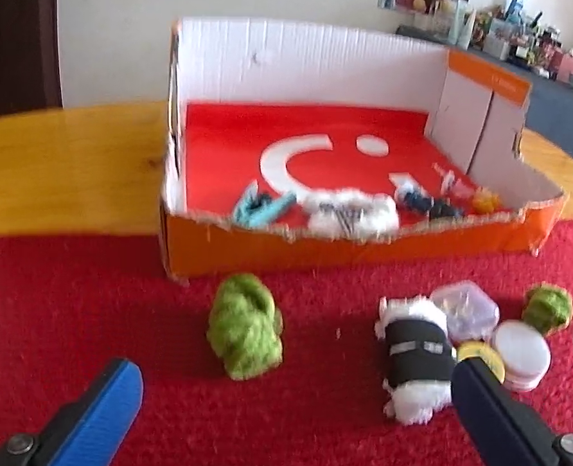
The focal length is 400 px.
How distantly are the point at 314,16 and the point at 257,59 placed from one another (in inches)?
43.28

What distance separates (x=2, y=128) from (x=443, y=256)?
1.563ft

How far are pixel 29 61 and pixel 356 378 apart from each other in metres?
1.168

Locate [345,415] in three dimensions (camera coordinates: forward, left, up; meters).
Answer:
(0.155, -0.025, -0.078)

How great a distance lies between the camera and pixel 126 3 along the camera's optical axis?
1.091m

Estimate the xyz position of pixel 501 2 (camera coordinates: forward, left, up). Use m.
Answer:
(1.251, -0.876, 0.966)

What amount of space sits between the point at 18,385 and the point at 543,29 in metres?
1.780

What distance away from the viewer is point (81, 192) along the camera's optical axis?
27.5 cm

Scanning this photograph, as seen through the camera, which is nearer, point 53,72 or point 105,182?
point 105,182

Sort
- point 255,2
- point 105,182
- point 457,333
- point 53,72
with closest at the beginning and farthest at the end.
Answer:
point 457,333, point 105,182, point 53,72, point 255,2

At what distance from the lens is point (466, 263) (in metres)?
0.249

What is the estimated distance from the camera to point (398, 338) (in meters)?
0.170

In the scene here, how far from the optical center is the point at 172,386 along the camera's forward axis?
0.157 meters

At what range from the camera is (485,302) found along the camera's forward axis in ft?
0.647

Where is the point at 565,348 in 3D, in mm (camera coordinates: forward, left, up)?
(192, -173, -69)

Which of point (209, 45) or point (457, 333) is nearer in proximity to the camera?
point (457, 333)

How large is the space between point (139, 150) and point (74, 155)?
0.063 m

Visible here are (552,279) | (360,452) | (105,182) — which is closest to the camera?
(360,452)

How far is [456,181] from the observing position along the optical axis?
0.296m

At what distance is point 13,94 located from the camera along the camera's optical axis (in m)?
0.930

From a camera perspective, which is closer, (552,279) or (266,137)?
(552,279)

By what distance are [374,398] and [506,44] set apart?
1407 millimetres

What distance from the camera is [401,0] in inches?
48.90
